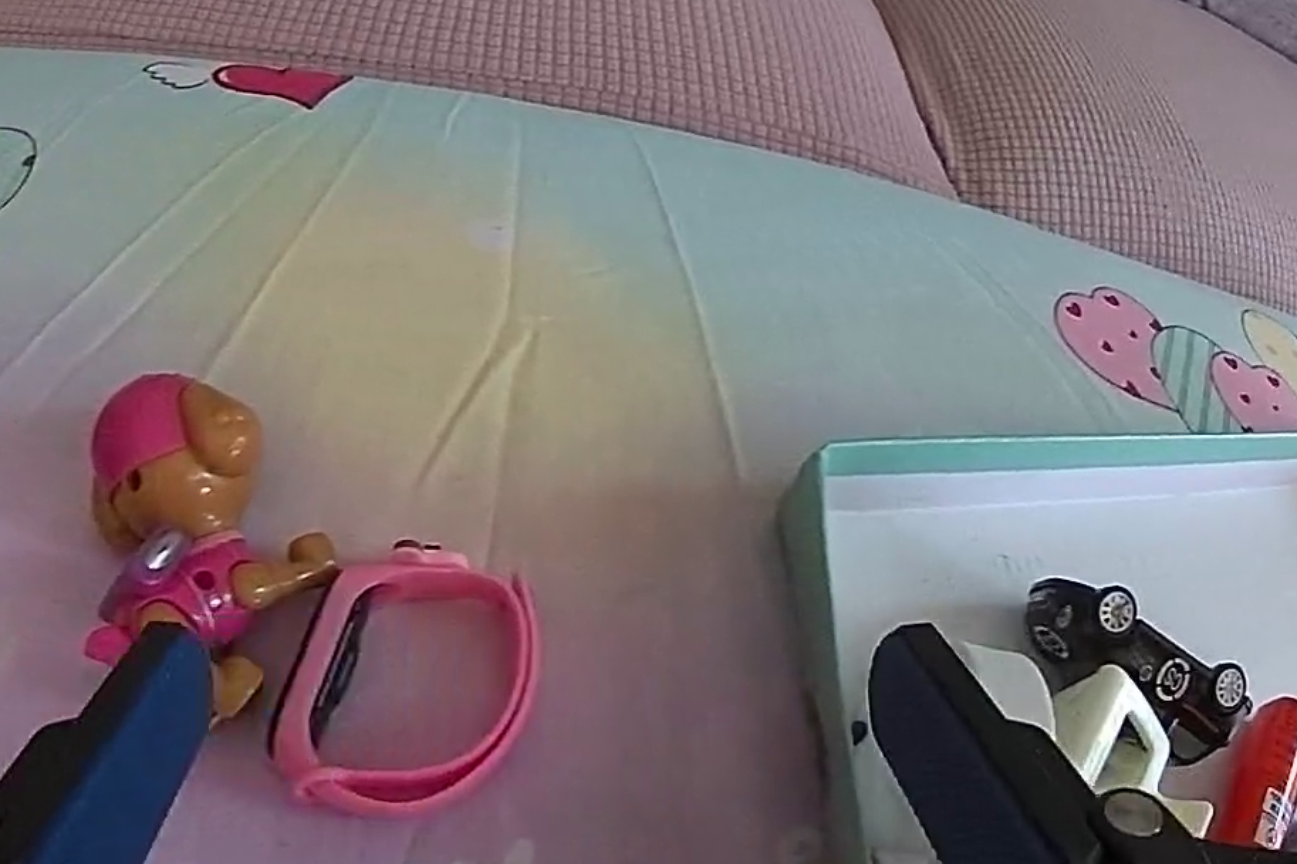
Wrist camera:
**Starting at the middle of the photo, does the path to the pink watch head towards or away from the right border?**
away from

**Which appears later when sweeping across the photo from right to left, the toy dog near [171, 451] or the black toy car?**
the toy dog

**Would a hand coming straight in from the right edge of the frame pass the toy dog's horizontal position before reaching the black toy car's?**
no

